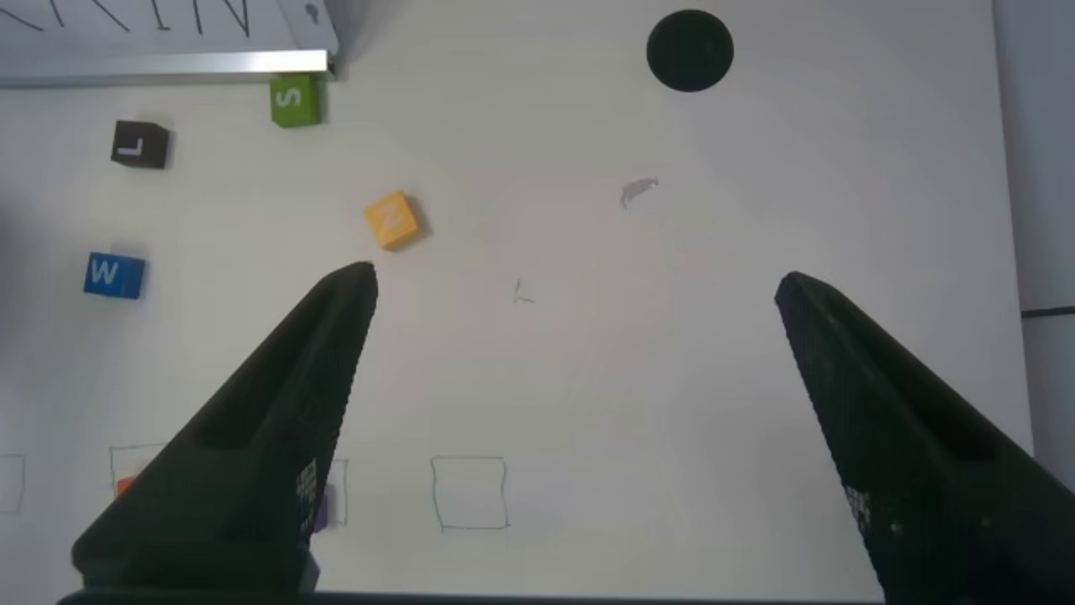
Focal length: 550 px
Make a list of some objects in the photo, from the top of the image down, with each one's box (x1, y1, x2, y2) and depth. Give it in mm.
- green letter cube: [270, 76, 321, 128], 373 mm
- black letter cube: [111, 121, 170, 170], 380 mm
- yellow letter cube: [364, 192, 420, 249], 364 mm
- blue letter cube: [84, 252, 144, 299], 377 mm

